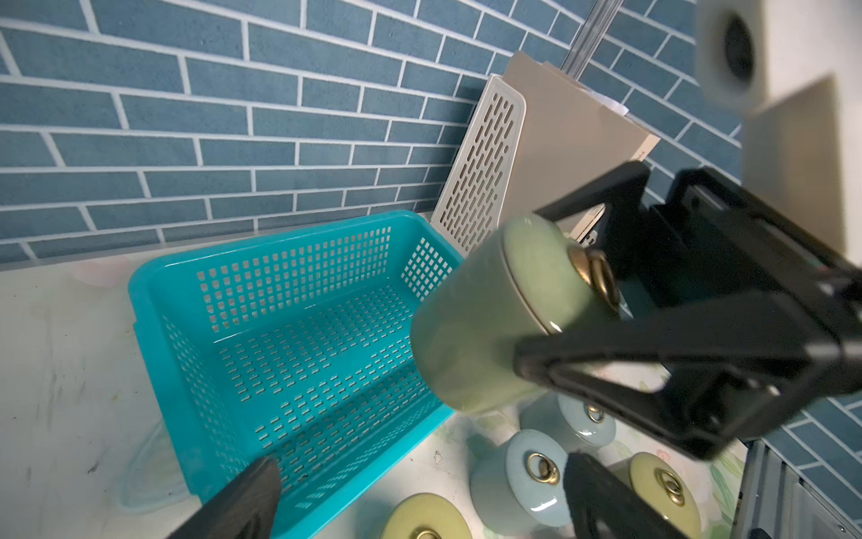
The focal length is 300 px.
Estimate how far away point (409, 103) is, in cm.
50.8
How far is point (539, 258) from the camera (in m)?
0.124
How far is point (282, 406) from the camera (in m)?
0.341
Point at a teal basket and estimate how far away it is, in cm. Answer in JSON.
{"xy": [274, 322], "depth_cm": 39.8}
